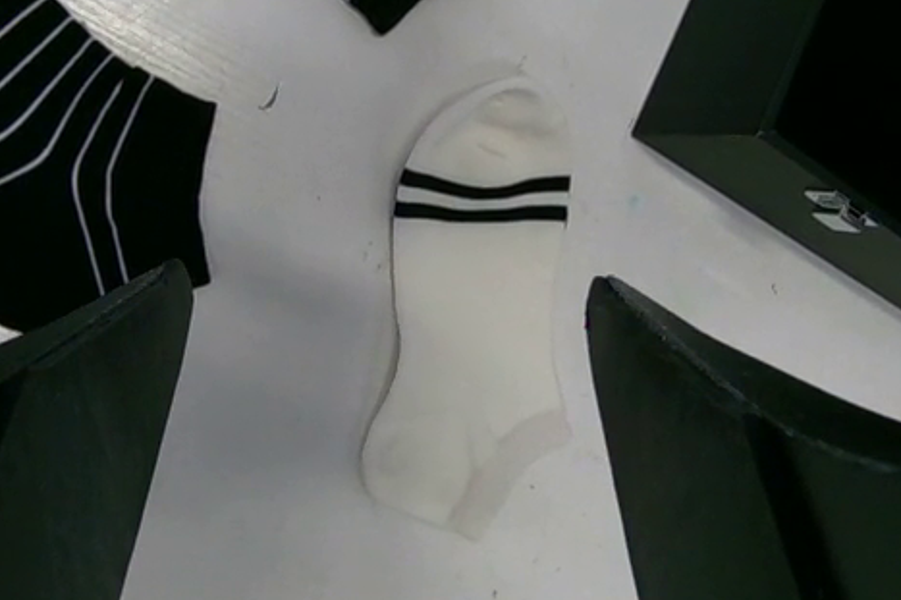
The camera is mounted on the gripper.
[INFO] pixel of the cream sock: (469, 332)
